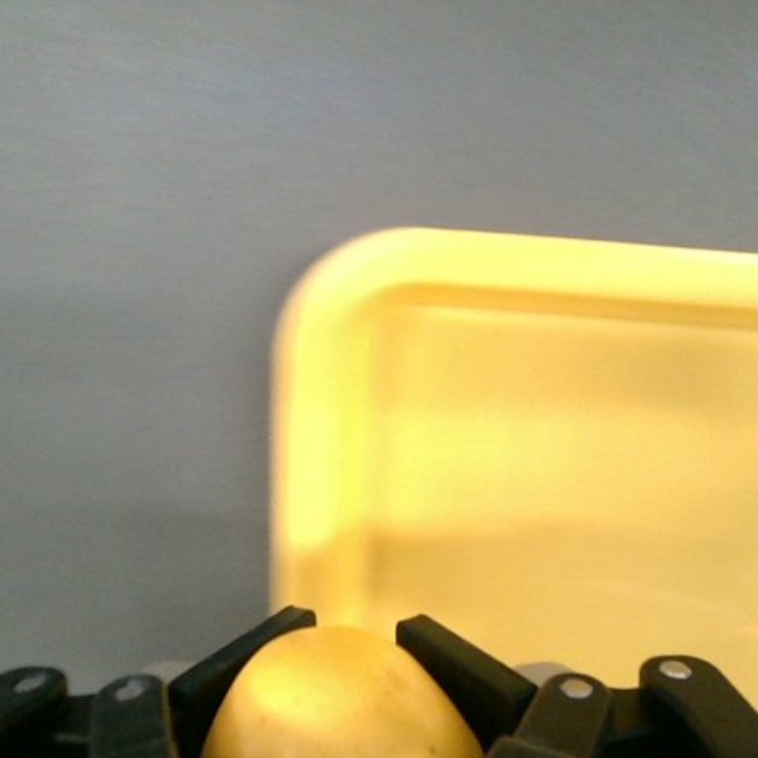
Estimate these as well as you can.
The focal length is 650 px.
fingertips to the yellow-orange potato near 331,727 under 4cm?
no
